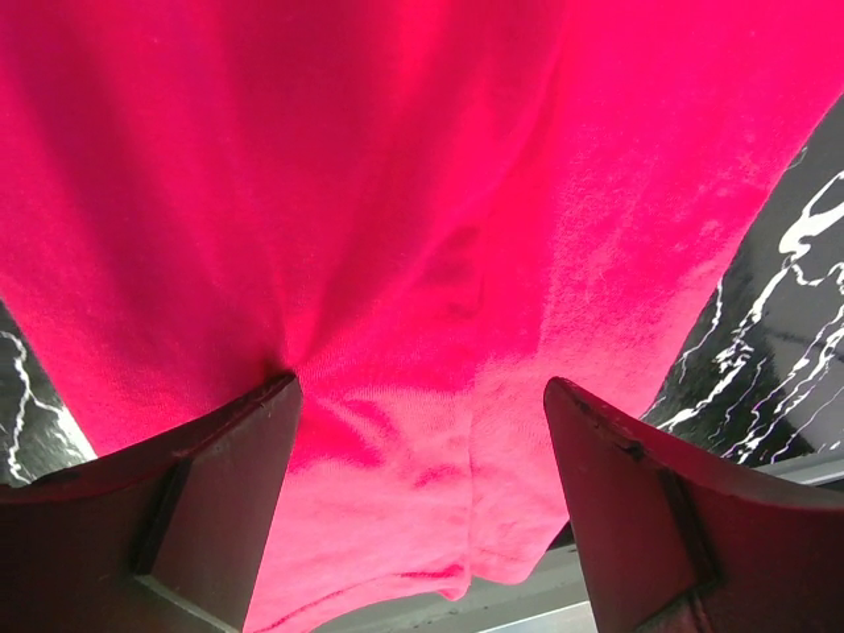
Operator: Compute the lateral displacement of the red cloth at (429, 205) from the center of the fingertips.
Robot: 0.3 cm right
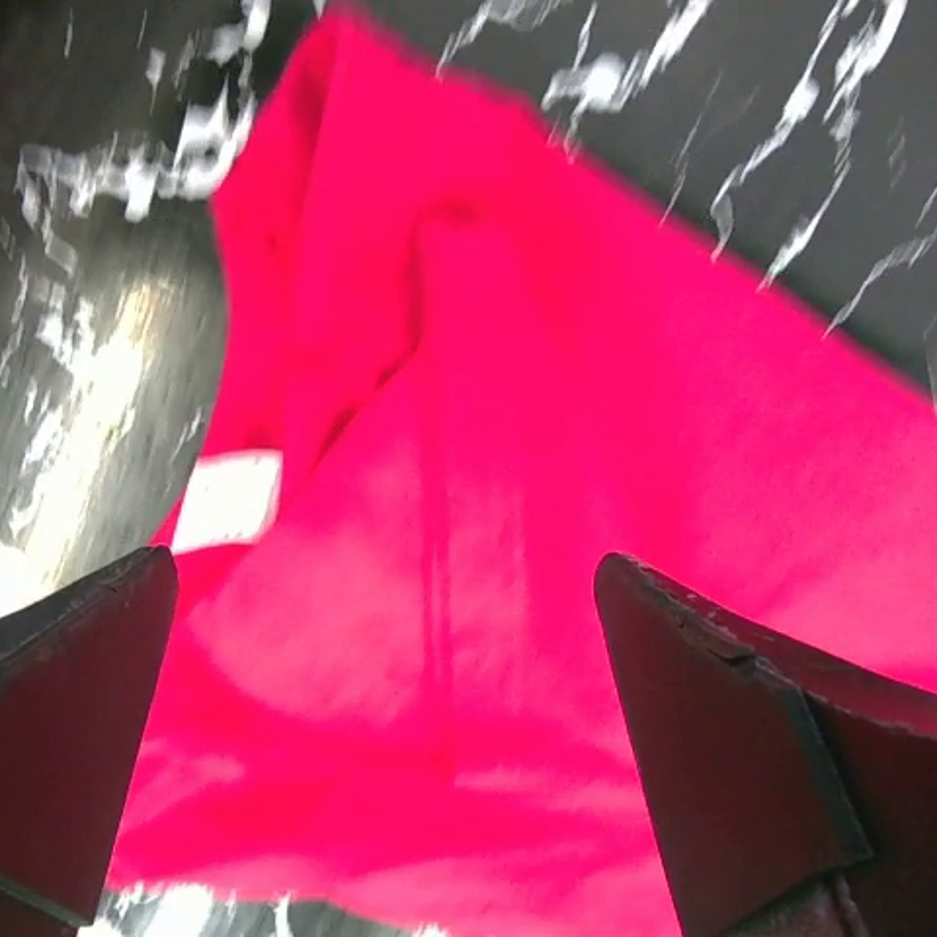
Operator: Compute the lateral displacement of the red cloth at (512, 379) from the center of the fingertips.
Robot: 3.5 cm right
